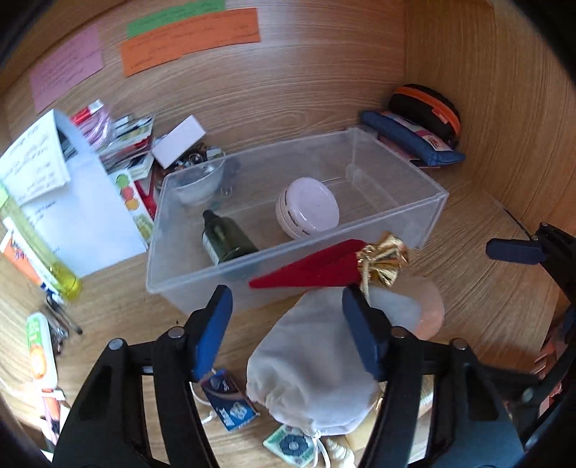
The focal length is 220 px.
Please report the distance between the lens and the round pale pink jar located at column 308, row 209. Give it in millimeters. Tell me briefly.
Looks like 192 millimetres.

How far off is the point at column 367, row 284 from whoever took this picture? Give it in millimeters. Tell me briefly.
Somewhere near 106 millimetres.

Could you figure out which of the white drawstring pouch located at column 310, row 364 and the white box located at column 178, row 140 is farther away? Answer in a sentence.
The farther one is the white box.

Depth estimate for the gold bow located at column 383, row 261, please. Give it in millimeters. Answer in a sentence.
It's roughly 114 millimetres from the lens.

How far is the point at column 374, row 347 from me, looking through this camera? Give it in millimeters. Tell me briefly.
68 millimetres, roughly.

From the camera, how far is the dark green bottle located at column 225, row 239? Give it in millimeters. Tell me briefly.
Looks like 193 millimetres.

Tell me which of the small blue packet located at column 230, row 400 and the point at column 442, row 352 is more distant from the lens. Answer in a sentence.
That would be the small blue packet located at column 230, row 400.

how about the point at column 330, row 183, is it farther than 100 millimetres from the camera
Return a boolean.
True

